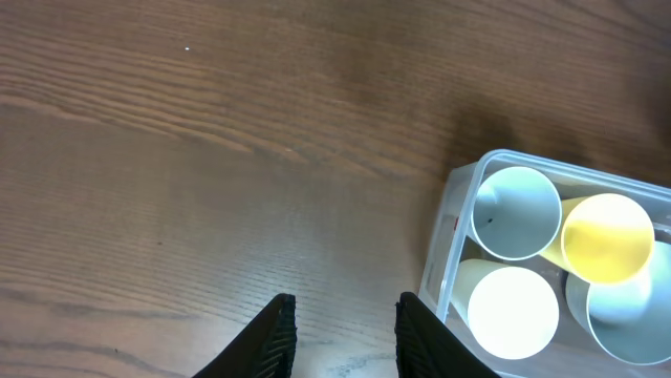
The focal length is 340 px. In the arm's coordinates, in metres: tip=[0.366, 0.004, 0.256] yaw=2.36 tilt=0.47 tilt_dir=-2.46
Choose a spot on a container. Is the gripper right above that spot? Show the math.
Container: pixel (574, 356)
Where the gripper would land: (322, 223)
Error right in the picture ≈ 0.282 m
Error up in the picture ≈ -0.147 m
Picture right, in the arm's axes = (cos(yaw), sin(yaw)) = (cos(2.36), sin(2.36)) = (-0.710, 0.704)
Picture up, in the arm's axes = (-sin(yaw), cos(yaw)) = (-0.704, -0.710)
Move = error right × picture right + error up × picture up = 0.282 × (-0.710, 0.704) + (-0.147) × (-0.704, -0.710) = (-0.097, 0.303) m
New position = tip + move = (0.366, 0.004) + (-0.097, 0.303) = (0.269, 0.307) m
Distance to move = √((-0.097)² + 0.303²) = 0.318 m
Lined up (within 0.02 m)? 0.318 ≥ 0.02, so no
